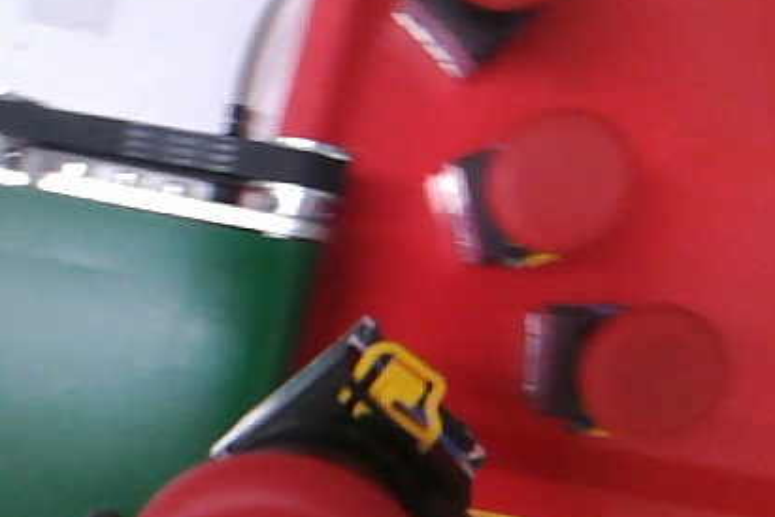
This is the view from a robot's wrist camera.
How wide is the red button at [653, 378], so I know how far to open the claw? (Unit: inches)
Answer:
1.5 inches
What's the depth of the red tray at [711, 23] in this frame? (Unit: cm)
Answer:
31.6 centimetres
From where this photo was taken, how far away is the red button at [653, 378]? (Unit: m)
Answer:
0.246 metres
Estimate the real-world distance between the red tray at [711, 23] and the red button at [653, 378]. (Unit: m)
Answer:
0.144 metres
